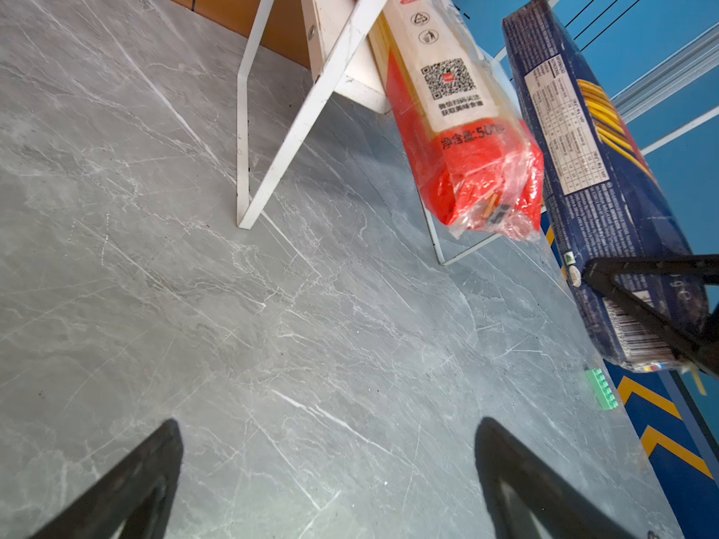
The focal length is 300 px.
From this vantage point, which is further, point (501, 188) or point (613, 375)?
point (613, 375)

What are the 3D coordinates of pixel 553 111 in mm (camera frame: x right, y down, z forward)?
(141, -109, 235)

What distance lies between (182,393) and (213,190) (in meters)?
0.168

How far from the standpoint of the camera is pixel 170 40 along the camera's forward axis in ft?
1.025

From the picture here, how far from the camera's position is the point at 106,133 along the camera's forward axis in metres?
0.233

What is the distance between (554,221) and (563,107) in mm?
77

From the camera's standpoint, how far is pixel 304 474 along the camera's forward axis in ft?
0.748

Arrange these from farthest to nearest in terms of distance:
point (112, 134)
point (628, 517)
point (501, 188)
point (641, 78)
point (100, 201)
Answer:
point (641, 78) → point (628, 517) → point (112, 134) → point (100, 201) → point (501, 188)

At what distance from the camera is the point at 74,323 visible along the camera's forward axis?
0.583 ft

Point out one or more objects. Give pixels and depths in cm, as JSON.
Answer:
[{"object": "small green connector block", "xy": [601, 386], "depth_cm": 55.2}]

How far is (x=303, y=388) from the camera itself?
0.252 meters

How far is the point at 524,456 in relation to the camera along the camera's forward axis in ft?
0.266

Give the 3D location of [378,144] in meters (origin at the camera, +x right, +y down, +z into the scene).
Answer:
(0.027, -0.183, 0.475)

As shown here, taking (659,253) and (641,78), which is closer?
(659,253)

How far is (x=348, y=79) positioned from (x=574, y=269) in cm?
18.9

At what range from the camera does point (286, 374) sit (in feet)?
0.812

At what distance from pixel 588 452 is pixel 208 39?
72.9cm

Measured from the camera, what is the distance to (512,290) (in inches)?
21.04
